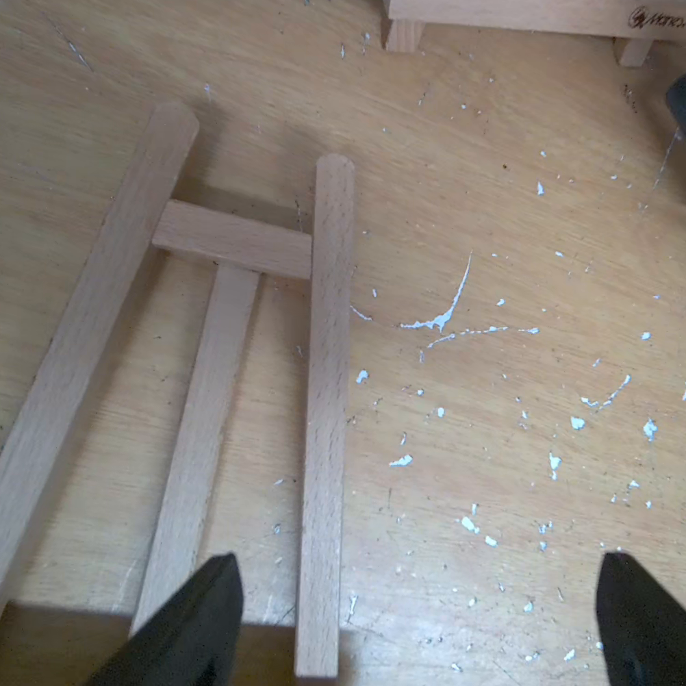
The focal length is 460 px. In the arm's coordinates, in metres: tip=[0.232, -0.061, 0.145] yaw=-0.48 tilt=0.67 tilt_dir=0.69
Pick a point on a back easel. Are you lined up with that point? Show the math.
Back easel: pixel (254, 249)
Spot straight below the gripper: (332, 476)
Error right in the image ≈ -0.036 m
Error up in the image ≈ 0.092 m
Image right, in the arm's axes = (cos(yaw), sin(yaw)) = (cos(-0.48), sin(-0.48)) = (0.887, -0.462)
Image up, in the arm's axes = (-sin(yaw), cos(yaw)) = (0.462, 0.887)
Move = error right * image right + error up * image up = -0.036 * (0.887, -0.462) + 0.092 * (0.462, 0.887) = (0.011, 0.098) m
Goal = tip + move = (0.232, -0.061) + (0.011, 0.098) = (0.243, 0.037) m
Length of the move = sqrt(0.011^2 + 0.098^2) = 0.099 m
Lined up (within 0.02 m)? 0.099 >= 0.02, so no
